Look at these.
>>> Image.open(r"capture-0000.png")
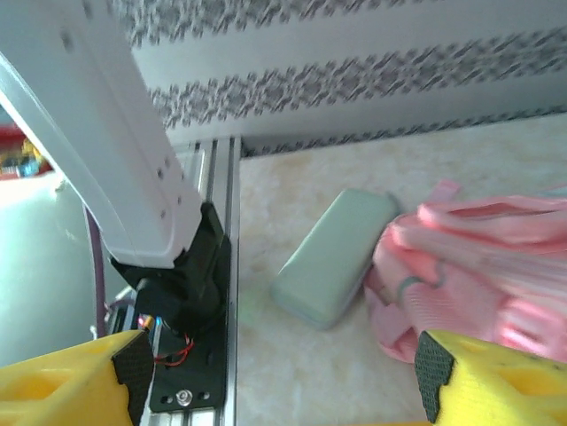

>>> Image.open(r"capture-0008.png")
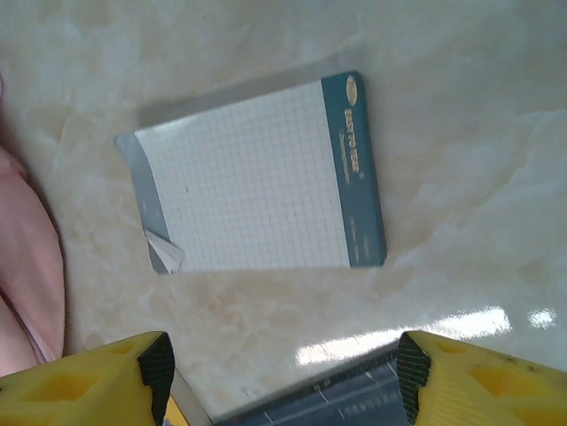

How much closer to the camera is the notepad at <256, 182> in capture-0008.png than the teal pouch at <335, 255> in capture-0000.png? 174 millimetres
